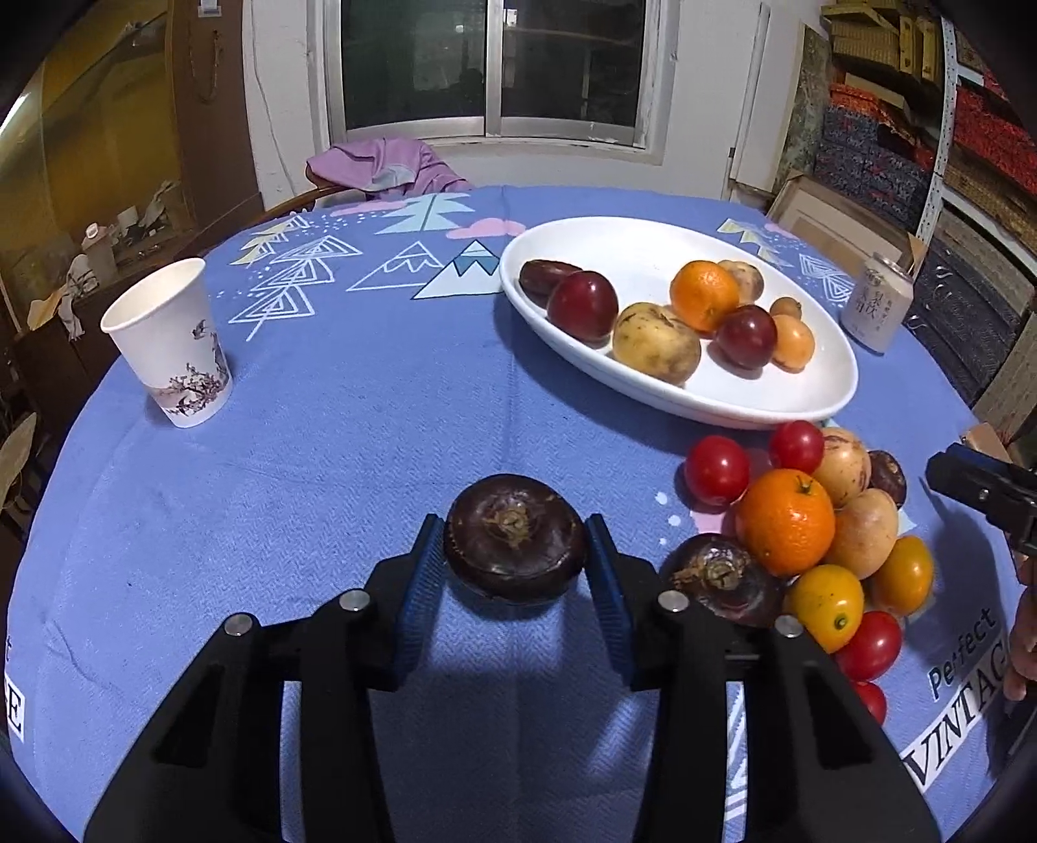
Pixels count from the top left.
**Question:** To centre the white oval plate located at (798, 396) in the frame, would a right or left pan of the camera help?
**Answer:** right

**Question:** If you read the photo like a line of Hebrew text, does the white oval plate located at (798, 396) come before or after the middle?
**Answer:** before

